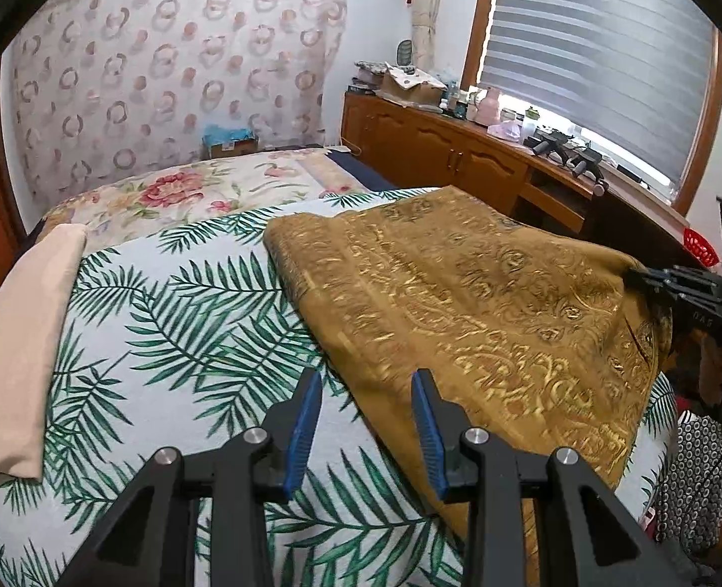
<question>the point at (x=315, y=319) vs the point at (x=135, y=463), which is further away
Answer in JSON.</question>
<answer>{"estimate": "point at (x=315, y=319)"}</answer>
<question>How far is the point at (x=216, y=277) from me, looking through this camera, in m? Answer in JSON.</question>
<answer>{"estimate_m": 0.246}</answer>
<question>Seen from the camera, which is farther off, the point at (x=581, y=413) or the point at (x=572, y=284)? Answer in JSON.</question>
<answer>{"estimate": "point at (x=572, y=284)"}</answer>
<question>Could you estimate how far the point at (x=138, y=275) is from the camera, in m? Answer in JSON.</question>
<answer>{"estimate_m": 0.233}</answer>
